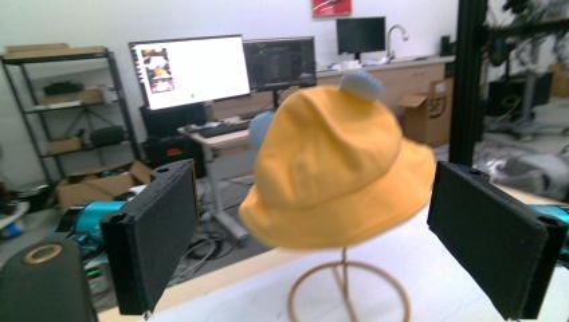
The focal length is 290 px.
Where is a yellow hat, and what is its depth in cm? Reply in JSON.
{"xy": [344, 175], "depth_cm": 26.3}
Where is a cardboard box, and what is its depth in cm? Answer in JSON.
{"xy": [427, 106], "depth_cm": 269.7}
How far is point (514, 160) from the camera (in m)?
1.782
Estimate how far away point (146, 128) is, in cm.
275.9
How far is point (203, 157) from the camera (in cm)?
269.4
